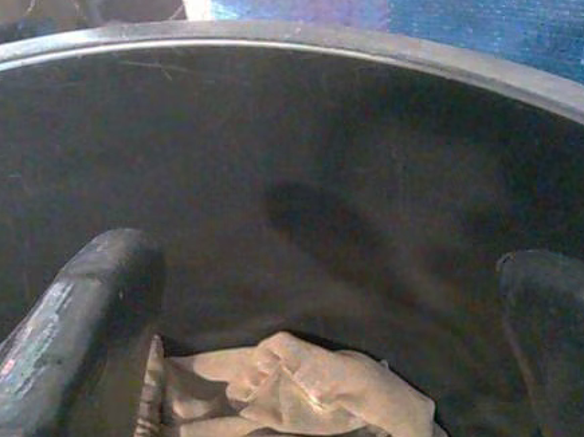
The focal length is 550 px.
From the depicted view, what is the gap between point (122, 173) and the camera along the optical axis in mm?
182

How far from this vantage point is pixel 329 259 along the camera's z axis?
0.21m

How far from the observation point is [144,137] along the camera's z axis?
6.71 inches

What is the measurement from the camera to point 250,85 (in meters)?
0.15

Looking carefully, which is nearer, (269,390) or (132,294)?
(132,294)

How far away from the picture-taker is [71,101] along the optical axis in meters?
0.16

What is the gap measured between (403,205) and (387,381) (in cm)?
8.7

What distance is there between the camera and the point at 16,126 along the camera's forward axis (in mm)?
165

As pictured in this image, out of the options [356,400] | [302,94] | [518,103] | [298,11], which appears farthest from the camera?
[298,11]

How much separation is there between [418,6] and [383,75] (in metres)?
0.12

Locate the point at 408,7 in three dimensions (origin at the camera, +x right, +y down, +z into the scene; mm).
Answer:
(52, -95, 243)

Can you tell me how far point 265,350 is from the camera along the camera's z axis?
24.2cm

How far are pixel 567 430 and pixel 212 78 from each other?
11.8 cm

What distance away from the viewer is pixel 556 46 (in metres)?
0.23

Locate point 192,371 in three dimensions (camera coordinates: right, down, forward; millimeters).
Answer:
(-45, 70, 248)

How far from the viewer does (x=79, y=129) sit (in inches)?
6.59

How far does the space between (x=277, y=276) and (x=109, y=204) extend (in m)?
0.07

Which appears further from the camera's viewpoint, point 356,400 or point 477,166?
point 356,400

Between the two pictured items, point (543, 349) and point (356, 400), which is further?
point (356, 400)

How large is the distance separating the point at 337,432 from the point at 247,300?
0.06 m

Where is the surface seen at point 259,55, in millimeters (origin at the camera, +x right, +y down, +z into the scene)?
(-8, -43, 144)

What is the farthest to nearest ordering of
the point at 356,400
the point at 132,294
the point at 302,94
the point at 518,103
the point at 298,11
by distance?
the point at 298,11
the point at 356,400
the point at 302,94
the point at 518,103
the point at 132,294
